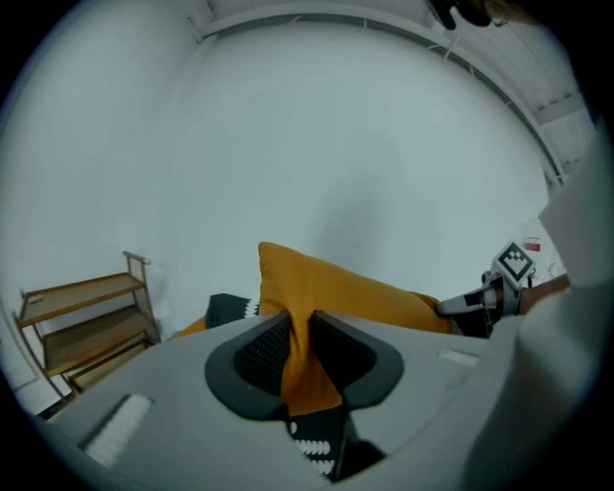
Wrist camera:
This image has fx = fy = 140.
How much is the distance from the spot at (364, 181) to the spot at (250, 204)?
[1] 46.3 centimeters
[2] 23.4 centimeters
[1]
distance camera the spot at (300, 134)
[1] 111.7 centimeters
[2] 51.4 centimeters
[2]
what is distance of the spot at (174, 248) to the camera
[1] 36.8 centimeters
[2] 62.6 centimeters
[2]
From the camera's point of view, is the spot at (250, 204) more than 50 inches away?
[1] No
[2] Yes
[1]
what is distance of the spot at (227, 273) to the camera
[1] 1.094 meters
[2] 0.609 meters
[2]
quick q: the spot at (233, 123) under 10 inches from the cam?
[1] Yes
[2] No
[2]
